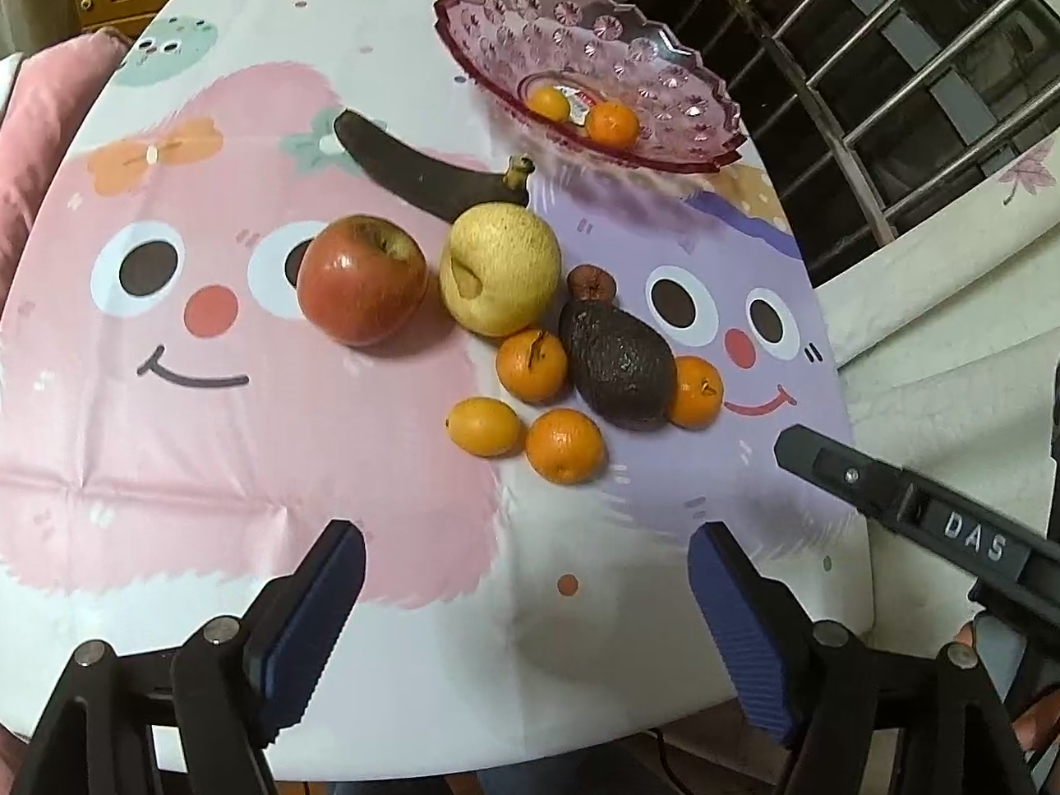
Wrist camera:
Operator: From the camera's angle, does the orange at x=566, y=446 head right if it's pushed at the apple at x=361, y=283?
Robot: no
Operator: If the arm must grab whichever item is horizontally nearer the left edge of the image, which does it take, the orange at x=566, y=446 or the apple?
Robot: the apple
